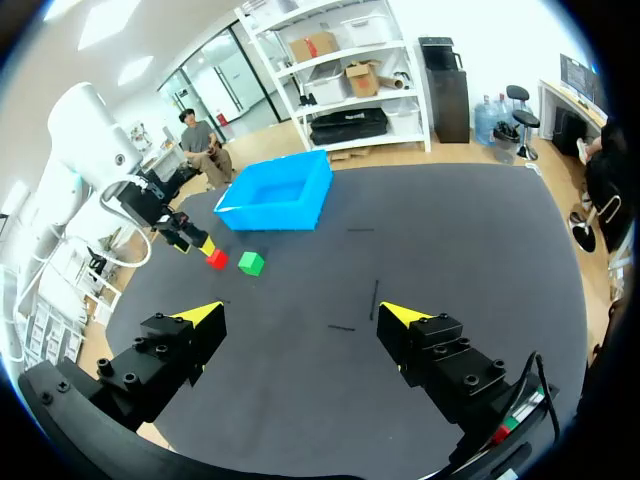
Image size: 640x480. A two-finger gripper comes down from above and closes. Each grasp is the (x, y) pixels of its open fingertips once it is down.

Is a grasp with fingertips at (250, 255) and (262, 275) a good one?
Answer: Yes

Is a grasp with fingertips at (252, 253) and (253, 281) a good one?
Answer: Yes

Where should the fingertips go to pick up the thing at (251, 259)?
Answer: [[246, 284], [259, 250]]

